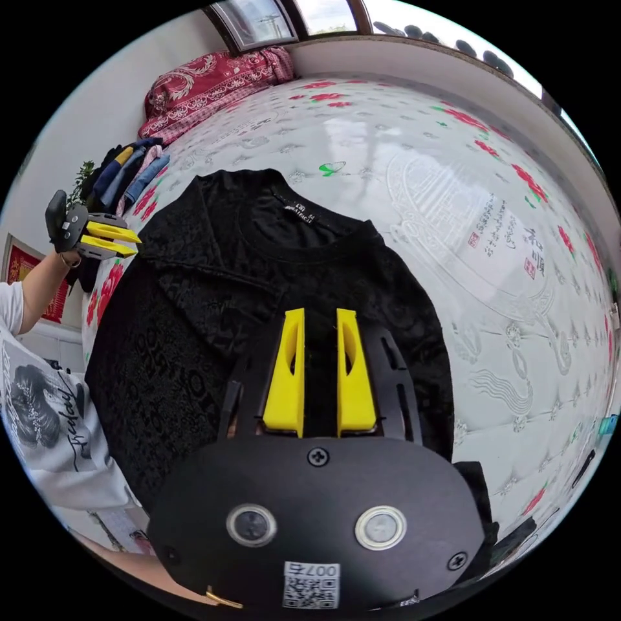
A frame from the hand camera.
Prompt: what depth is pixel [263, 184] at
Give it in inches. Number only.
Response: 8.3

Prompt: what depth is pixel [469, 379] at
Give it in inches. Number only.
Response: 5.0

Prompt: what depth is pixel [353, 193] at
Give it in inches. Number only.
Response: 7.5

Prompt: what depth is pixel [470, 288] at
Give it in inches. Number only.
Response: 5.6

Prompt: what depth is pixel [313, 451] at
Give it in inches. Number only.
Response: 1.8

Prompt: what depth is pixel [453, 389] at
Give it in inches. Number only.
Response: 5.0

